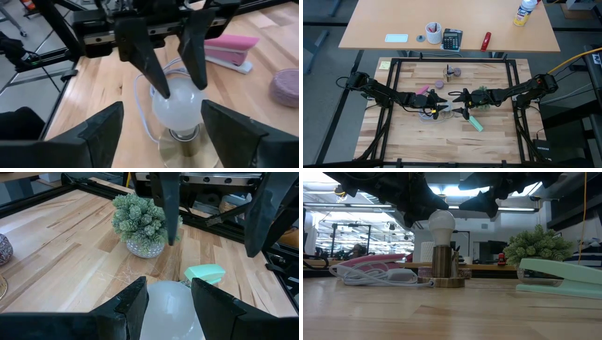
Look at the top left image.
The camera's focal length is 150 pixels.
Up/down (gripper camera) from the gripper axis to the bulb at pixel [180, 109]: down
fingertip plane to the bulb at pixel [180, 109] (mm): 30
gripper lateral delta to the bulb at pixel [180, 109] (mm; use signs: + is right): 18
